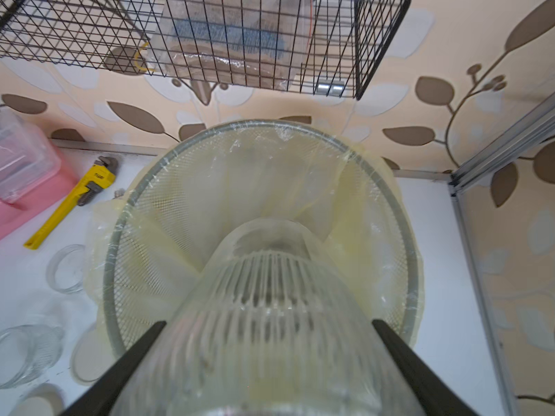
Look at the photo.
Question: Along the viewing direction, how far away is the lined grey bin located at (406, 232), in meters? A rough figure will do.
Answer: approx. 0.21 meters

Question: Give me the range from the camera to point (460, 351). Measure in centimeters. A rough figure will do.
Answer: approx. 42 centimeters

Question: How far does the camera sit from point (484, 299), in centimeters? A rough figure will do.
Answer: approx. 48 centimeters

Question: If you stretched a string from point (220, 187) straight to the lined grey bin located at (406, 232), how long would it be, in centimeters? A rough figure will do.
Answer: approx. 21 centimeters

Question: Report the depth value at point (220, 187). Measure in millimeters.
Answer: approx. 301 millimeters

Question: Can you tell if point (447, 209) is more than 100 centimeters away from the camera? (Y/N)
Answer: N

